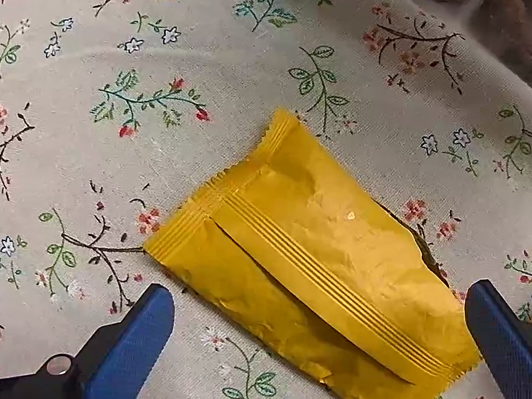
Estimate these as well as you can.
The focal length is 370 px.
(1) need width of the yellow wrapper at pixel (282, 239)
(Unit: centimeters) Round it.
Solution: 7 centimeters
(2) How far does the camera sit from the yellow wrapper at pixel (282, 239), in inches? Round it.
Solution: 5 inches
